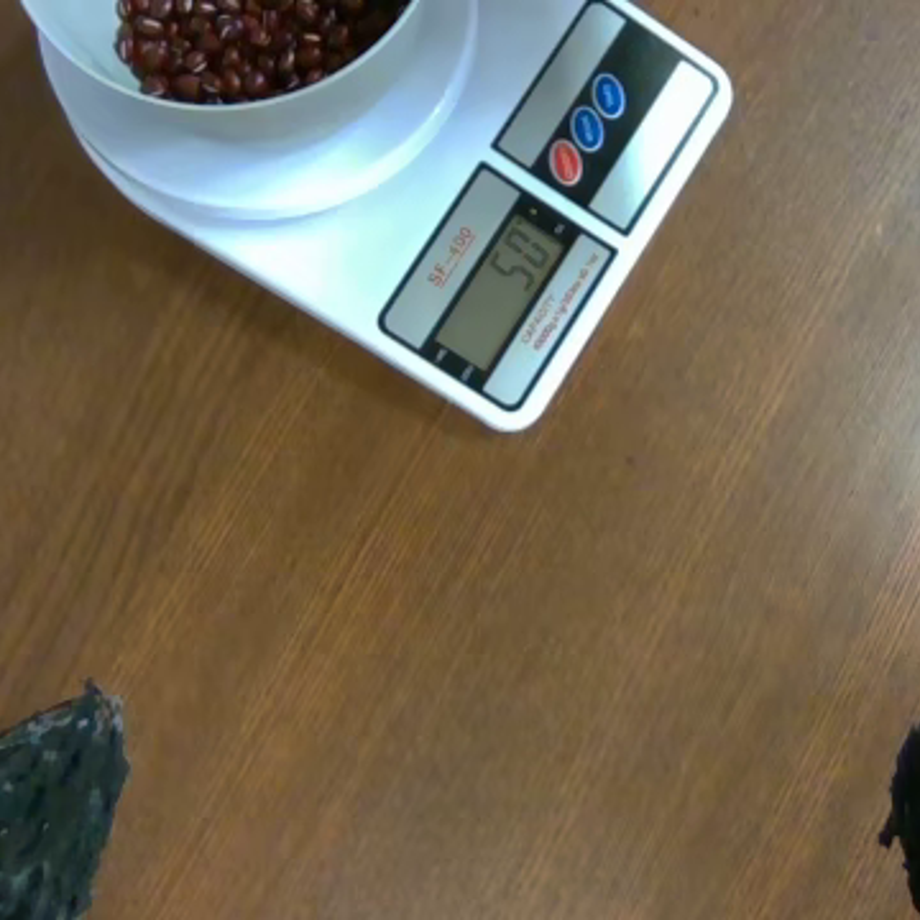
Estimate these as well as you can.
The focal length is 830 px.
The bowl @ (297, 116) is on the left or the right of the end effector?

left

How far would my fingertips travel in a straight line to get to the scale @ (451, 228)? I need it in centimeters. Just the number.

21.6

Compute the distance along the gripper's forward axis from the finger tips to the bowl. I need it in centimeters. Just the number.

17.7

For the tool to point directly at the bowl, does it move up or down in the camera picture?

up

